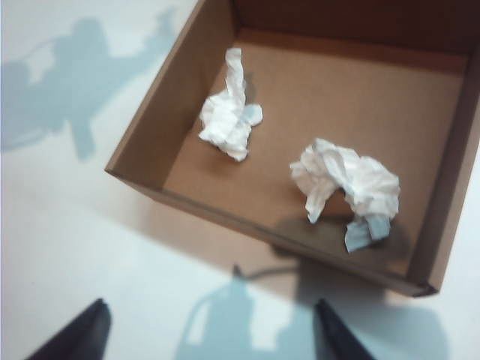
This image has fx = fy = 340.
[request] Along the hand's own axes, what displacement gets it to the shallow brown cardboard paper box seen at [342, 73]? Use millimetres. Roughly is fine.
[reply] right 83 mm; up 11 mm; forward 218 mm
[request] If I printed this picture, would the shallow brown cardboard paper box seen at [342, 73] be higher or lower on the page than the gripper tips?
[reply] higher
